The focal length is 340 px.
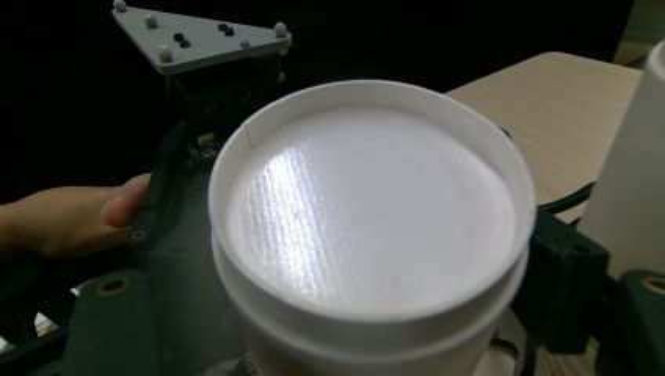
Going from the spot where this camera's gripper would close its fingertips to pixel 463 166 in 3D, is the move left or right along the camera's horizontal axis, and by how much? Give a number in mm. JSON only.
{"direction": "right", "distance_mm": 21}

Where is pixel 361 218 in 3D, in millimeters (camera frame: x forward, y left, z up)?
(70, -6, -6)

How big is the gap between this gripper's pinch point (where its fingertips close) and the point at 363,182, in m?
0.037

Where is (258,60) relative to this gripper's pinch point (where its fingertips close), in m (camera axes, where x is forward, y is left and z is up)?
(0.050, 0.044, 0.067)

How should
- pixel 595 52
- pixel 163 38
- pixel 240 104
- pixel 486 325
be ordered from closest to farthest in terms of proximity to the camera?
pixel 486 325 < pixel 163 38 < pixel 240 104 < pixel 595 52

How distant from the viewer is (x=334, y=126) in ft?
0.286

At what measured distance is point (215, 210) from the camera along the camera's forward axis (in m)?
0.067

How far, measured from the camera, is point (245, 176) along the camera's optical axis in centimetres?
7.8

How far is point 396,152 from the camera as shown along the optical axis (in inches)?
3.21

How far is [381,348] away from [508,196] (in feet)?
0.136

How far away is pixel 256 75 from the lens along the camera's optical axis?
16.6 cm

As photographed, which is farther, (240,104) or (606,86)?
(606,86)

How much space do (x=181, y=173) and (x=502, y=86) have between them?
1.753ft

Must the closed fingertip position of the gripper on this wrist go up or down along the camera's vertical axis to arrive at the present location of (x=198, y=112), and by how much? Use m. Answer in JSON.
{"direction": "up", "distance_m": 0.043}

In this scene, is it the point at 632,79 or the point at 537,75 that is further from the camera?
the point at 537,75

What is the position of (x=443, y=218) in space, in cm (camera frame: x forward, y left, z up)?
(6.9, -2.3, -0.6)

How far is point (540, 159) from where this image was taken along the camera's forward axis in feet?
1.279

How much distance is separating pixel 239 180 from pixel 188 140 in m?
0.121

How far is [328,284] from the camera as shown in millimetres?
61

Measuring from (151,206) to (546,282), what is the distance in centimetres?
15.1

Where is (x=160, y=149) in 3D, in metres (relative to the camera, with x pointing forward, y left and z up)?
(0.179, 0.090, 0.020)

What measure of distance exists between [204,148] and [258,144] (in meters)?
0.107

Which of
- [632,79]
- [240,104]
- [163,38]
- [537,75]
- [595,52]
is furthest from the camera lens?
[595,52]

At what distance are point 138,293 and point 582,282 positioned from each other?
86 millimetres

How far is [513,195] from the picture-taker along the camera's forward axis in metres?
0.071

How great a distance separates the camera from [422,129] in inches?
3.37
